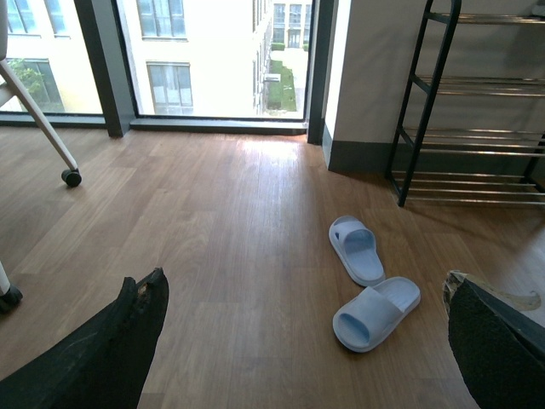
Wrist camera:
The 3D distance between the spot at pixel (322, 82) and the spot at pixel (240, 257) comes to 0.782 m.
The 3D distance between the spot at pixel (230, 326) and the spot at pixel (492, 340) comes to 0.624 m.
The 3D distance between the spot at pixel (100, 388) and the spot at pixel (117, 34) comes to 1.650 m.
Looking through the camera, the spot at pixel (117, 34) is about 1.399 m away.
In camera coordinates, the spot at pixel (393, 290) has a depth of 0.709 m.
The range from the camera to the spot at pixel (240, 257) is 0.812 m.
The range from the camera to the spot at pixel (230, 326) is 0.656 m.
